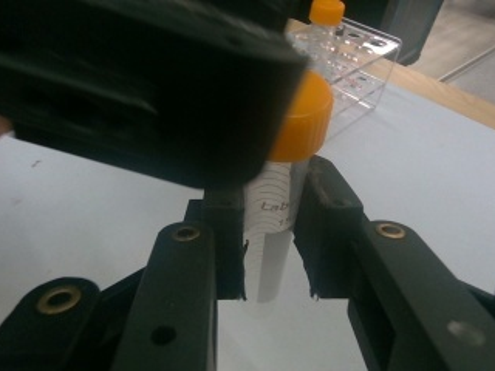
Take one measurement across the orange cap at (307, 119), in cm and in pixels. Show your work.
Real span ≈ 1.7 cm
Edges: (290, 161), (324, 80)
Span in the image = √((324 - 290)² + (161 - 80)²) = 88 px
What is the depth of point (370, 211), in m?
0.256
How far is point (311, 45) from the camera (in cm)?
22.9
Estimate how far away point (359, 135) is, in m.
0.322
